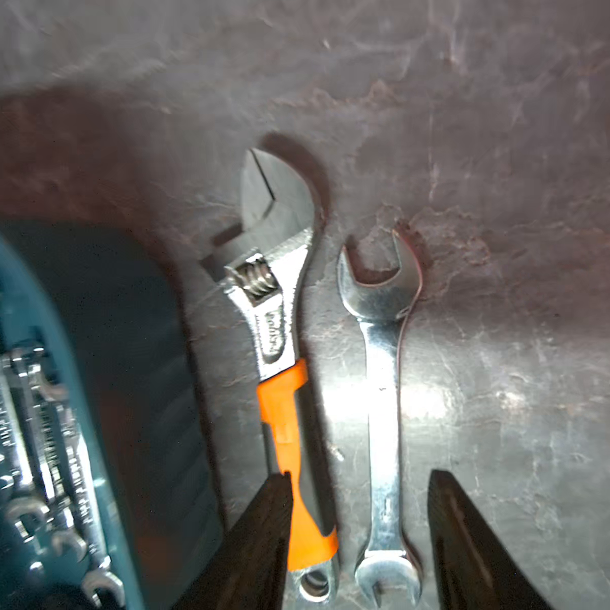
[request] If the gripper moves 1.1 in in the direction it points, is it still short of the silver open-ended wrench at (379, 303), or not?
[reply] Yes
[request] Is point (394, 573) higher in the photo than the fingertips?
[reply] No
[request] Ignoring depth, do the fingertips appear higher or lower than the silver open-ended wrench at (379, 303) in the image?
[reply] Lower
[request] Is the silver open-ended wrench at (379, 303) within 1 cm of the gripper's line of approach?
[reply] No
